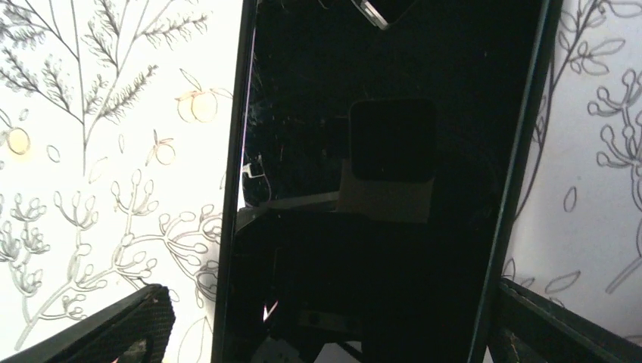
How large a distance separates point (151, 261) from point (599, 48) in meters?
0.146

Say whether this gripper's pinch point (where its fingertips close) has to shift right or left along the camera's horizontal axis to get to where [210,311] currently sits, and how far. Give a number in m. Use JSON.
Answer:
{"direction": "left", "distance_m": 0.040}

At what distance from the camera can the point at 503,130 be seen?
3.37 inches

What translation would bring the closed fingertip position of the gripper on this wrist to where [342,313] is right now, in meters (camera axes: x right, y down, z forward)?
(0.004, 0.004, 0.001)

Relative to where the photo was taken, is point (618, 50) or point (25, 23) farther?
point (25, 23)

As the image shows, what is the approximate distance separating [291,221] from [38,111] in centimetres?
9.5

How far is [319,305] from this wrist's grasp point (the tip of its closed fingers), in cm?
0.4

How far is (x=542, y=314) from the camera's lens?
6.9cm

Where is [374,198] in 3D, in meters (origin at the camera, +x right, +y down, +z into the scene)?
(0.015, 0.004, 0.091)

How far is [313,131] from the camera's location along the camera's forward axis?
9.1 centimetres

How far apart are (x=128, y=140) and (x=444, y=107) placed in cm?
9.8

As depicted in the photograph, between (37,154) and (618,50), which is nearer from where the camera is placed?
(618,50)

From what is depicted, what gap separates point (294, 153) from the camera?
0.305 ft

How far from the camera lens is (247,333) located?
4.04 inches

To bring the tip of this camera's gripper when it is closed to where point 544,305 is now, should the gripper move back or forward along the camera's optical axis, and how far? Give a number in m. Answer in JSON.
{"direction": "back", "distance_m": 0.023}

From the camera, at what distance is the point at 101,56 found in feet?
0.337

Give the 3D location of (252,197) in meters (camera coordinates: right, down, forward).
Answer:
(-0.021, 0.004, 0.097)

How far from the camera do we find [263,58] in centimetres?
9.2

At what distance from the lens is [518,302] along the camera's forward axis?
0.077 meters

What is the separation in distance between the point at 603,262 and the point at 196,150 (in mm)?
124

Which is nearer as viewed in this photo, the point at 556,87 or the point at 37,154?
the point at 556,87

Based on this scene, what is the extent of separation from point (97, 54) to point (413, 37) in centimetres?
9.8

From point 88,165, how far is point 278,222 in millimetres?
70

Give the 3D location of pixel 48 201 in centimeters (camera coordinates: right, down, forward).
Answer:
(-9.6, 0.6, 11.3)

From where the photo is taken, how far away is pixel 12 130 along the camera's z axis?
11.1 centimetres
